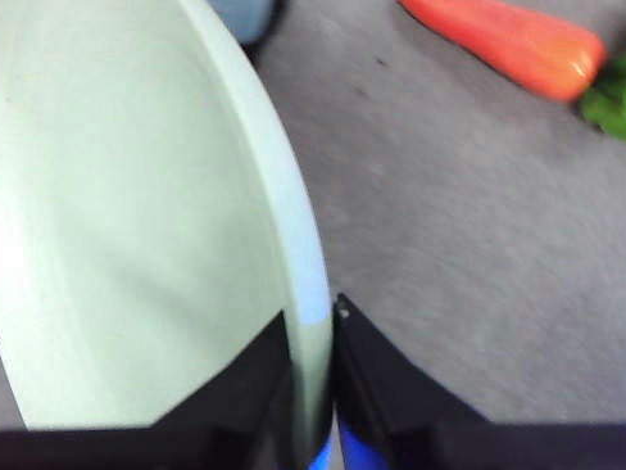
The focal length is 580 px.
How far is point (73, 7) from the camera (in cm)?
17.1
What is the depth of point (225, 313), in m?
0.162
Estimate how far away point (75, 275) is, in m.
0.217
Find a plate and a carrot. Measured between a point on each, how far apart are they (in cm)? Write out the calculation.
Plate: at (144, 226), depth ~ 18.3 cm
Carrot: at (548, 54), depth ~ 32.4 cm
Offset in the image plane ~ 20.2 cm
Depth offset = 32.4 - 18.3 = 14.1 cm
Distance = sqrt(offset in the image plane**2 + depth offset**2) = sqrt(20.2**2 + 14.1**2) = 24.6 cm
